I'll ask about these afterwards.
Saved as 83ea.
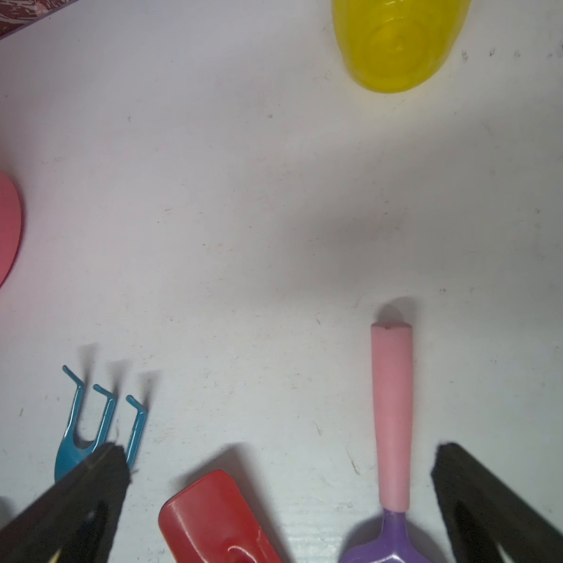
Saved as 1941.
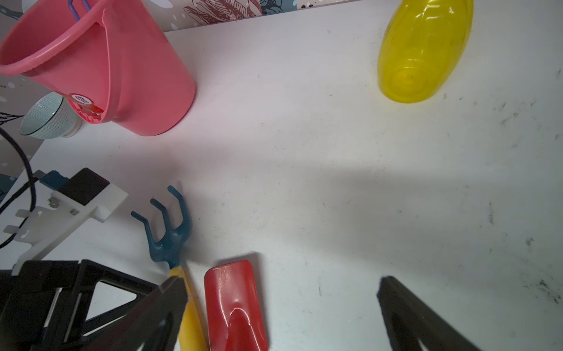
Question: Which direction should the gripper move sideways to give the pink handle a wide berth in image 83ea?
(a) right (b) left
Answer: b

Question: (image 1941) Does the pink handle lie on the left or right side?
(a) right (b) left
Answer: b

